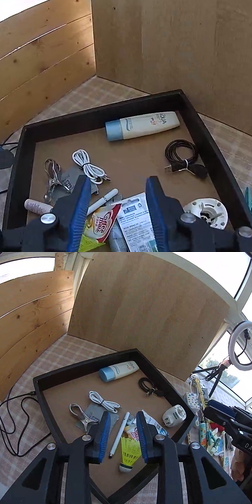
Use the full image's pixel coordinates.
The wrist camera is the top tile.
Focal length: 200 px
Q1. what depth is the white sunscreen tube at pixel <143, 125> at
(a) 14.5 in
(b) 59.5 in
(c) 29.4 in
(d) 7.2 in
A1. (a)

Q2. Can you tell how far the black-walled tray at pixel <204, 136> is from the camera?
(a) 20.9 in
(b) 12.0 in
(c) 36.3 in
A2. (b)

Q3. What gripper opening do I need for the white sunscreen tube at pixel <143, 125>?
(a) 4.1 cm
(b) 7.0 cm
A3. (a)

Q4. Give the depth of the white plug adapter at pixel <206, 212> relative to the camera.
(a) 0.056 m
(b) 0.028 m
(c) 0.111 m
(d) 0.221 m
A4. (d)

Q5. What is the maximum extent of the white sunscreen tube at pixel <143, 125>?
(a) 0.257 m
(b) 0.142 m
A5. (b)

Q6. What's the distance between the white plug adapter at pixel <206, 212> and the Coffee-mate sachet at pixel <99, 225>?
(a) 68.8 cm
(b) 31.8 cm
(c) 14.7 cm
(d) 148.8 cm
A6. (c)

